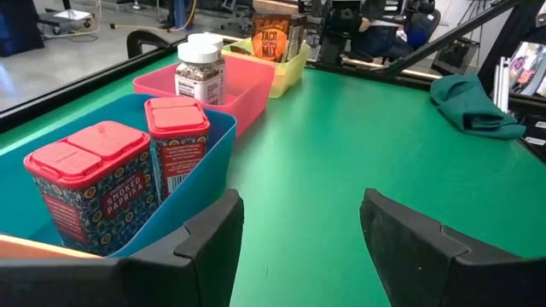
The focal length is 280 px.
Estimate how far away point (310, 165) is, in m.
0.358
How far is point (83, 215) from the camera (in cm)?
18.1
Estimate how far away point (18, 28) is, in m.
2.909
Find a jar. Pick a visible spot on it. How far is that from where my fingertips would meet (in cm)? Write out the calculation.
Where the fingertips would meet: at (301, 205), depth ≈ 11.0 cm
Jar: at (198, 81), depth ≈ 33.8 cm
Forward = object depth - fingertip depth = 33.8 - 11.0 = 22.8 cm
Right of the fingertips ≈ -10.5 cm
Down from the fingertips ≈ -11.1 cm
Straight-line distance = √(forward² + right² + down²) = √(22.8² + (-10.5)² + (-11.1)²) = 27.4 cm
